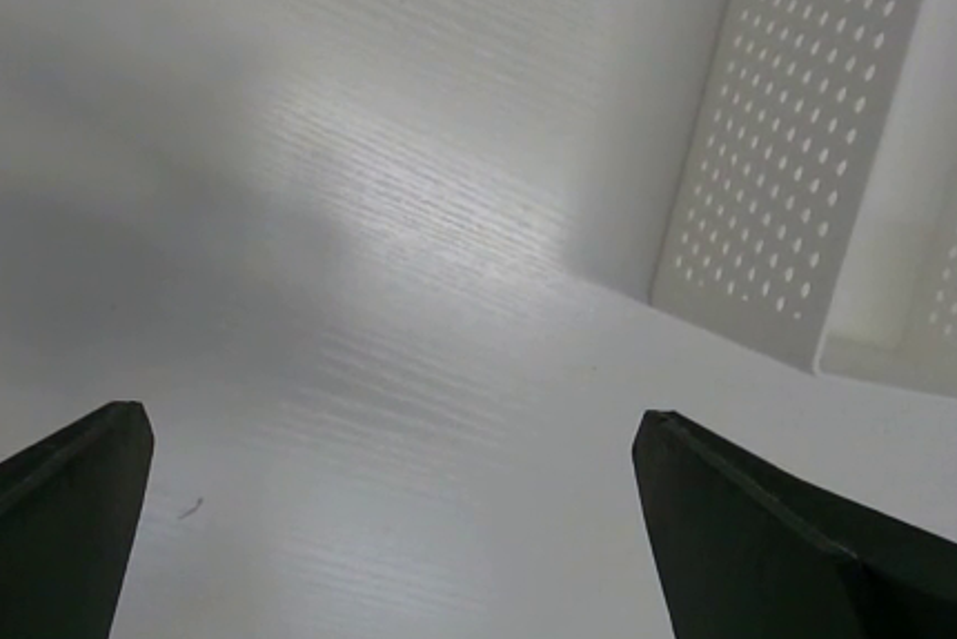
(1) For alignment with the white perforated bin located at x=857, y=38, what lateral step should the arm take? Use cm.
Solution: right 13.7
(2) Still short of the white perforated bin after the jaws advance 32 cm straight ahead?
Solution: no
